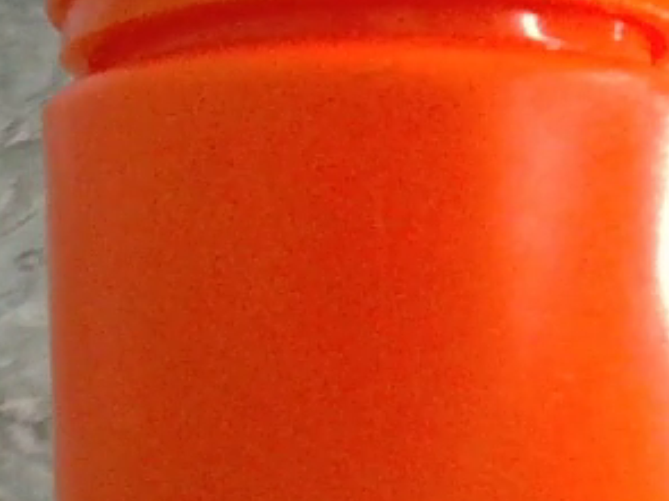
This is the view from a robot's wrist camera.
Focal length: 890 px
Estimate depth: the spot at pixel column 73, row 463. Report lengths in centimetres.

About 5.9 cm.

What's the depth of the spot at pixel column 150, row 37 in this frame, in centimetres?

About 5.7 cm.

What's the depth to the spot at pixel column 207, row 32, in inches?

About 2.1 in.

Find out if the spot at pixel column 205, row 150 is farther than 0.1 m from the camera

Nope.

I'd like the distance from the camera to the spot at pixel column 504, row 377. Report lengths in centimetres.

About 5.1 cm.

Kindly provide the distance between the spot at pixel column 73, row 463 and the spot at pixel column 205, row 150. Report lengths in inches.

About 0.9 in.

